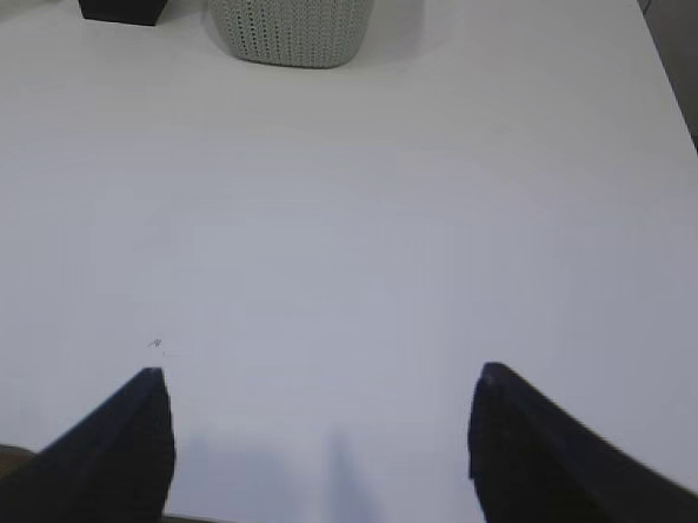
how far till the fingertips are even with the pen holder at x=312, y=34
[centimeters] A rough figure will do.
approximately 43 centimeters
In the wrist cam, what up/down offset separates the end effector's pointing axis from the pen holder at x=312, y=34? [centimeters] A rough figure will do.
4 centimeters up
